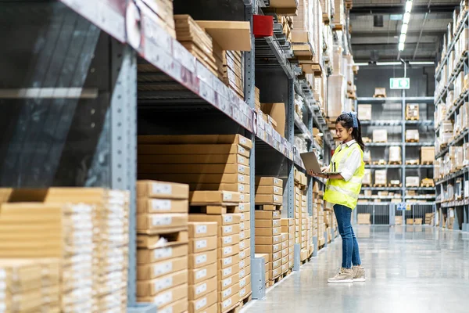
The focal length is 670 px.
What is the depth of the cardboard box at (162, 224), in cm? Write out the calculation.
Opposite edges: (136, 223), (187, 222)
Physical size ≈ 21.0 cm
Apparent size = √((187 - 136)² + (223 - 222)²) = 51 px
Distance from the camera = focal length · physical size / apparent size = 670 · 21.0 / 51 = 275.9 cm
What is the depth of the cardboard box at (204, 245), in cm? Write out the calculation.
Opposite edges: (188, 246), (217, 242)
Physical size ≈ 15.5 cm
Apparent size = √((217 - 188)² + (246 - 242)²) = 29 px
Distance from the camera = focal length · physical size / apparent size = 670 · 15.5 / 29 = 358.1 cm
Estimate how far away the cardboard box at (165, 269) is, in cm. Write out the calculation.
Opposite edges: (136, 274), (187, 263)
Physical size ≈ 21.7 cm
Apparent size = √((187 - 136)² + (274 - 263)²) = 52 px
Distance from the camera = focal length · physical size / apparent size = 670 · 21.7 / 52 = 279.6 cm
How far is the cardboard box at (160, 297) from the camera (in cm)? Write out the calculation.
Opposite edges: (137, 300), (187, 285)
Physical size ≈ 22.8 cm
Apparent size = √((187 - 137)² + (300 - 285)²) = 52 px
Distance from the camera = focal length · physical size / apparent size = 670 · 22.8 / 52 = 293.8 cm
